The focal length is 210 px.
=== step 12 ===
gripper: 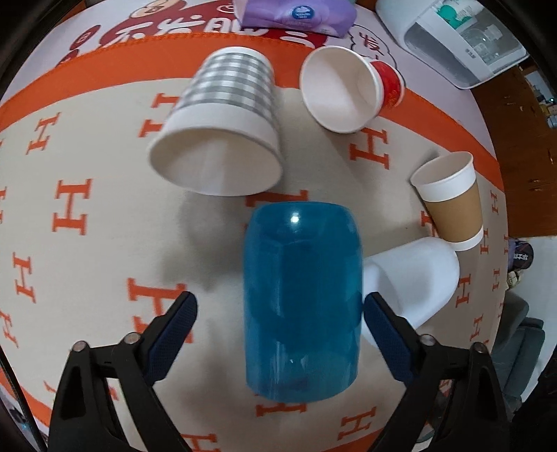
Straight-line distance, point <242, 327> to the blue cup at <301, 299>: 7.2 cm.
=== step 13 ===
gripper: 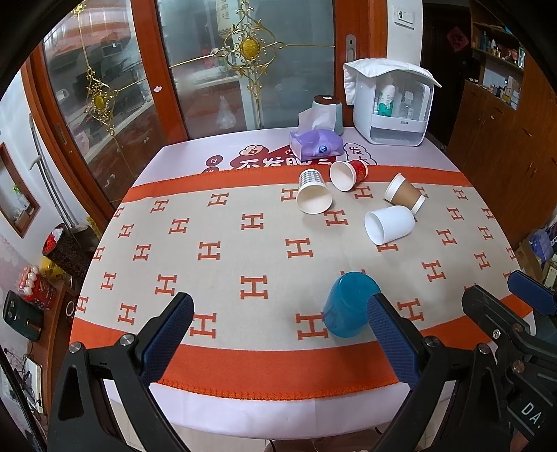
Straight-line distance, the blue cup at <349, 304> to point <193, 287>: 27.3 cm.
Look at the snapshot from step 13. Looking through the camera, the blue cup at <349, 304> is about 22.5 cm away.
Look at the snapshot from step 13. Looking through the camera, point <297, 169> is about 55.6 cm away.
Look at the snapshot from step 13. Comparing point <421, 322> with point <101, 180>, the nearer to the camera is point <421, 322>.
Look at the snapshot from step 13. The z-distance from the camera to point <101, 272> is 38.9 cm.
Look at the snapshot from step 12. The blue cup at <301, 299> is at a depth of 8.9 cm.
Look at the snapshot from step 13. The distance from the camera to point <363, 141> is 65.1 cm.
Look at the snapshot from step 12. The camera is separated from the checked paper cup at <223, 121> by 7.4 cm.
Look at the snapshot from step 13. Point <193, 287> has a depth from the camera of 36.2 cm.
